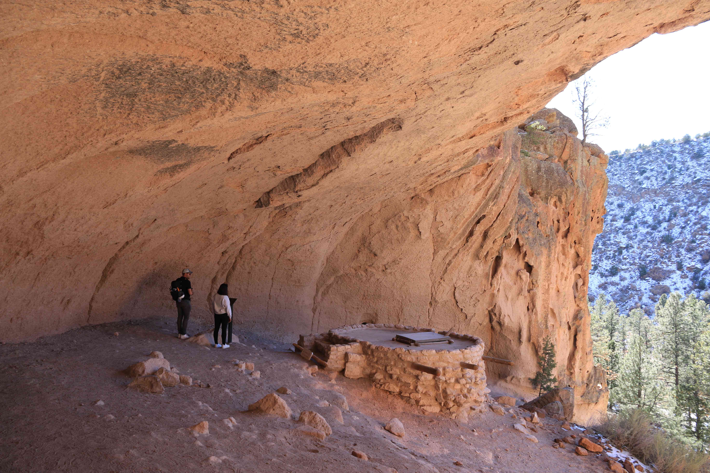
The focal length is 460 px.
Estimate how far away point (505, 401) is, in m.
7.797
